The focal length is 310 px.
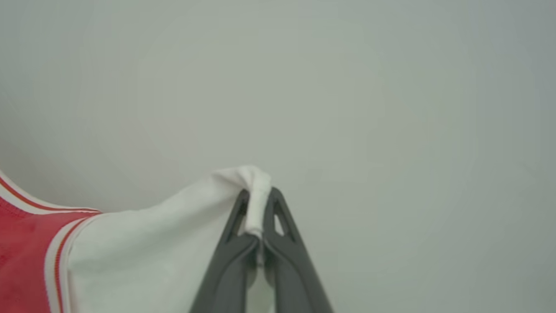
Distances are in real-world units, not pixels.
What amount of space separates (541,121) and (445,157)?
0.277ft

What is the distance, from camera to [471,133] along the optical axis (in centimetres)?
29.7

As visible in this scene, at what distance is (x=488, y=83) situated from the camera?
28.6 centimetres

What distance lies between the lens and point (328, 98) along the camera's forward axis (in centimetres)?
31.0

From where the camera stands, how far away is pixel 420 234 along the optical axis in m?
0.32

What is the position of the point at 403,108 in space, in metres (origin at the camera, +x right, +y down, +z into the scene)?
(0.120, -0.045, 0.301)

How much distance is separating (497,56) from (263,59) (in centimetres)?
21.0

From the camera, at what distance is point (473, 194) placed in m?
0.31

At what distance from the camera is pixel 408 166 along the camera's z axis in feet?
1.02

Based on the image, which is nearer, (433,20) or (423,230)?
(433,20)

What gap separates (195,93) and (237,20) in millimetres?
85

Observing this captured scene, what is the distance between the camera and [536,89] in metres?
0.28

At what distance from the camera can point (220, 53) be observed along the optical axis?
314 mm

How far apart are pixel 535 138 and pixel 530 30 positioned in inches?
3.72

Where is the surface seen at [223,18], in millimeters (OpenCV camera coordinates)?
(-54, -137, 306)

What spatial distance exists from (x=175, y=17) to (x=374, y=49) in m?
0.20

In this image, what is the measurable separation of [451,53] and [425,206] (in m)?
0.15

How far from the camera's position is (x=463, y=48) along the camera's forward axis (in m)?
0.28

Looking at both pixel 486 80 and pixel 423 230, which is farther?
pixel 423 230

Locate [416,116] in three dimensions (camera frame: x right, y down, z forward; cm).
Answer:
(13.2, -3.8, 30.1)
